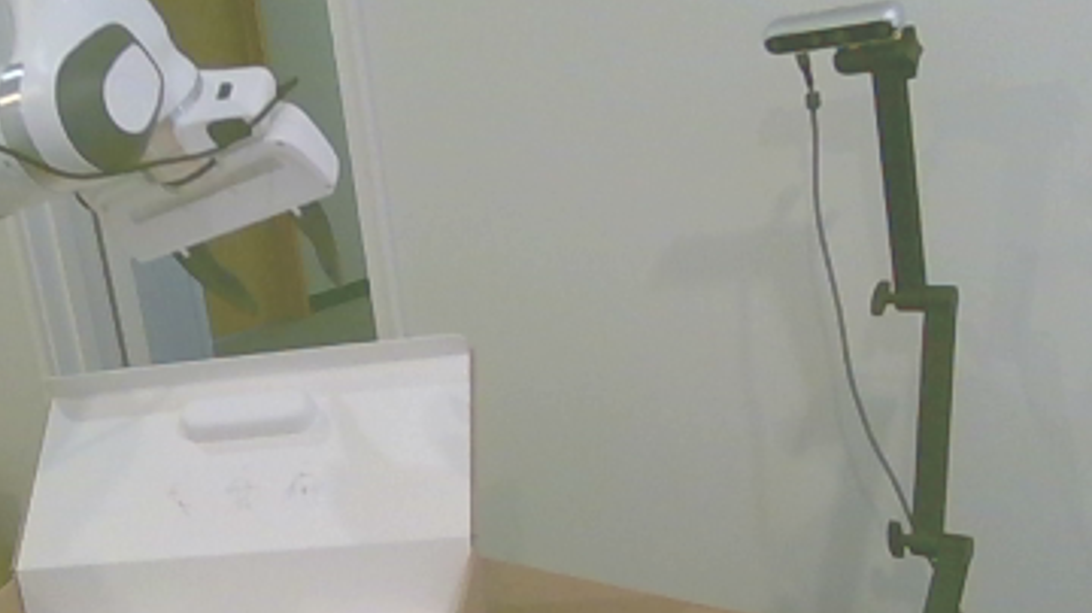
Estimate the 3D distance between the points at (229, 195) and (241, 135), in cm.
7.2
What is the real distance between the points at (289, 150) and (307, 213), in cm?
7.1
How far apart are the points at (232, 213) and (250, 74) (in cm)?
11.3
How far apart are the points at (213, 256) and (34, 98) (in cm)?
26.5
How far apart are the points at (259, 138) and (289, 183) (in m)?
0.052
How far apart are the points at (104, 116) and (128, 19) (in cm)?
9.8
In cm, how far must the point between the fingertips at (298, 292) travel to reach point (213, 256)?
8.1
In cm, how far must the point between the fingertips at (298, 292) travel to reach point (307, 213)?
9.9
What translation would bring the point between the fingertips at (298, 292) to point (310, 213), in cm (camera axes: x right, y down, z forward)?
2.0, -5.8, -7.8
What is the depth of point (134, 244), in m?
0.982
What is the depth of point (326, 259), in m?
1.000
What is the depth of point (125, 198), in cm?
94.8
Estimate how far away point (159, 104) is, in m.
0.817
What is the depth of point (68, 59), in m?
0.767
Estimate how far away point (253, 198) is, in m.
0.946
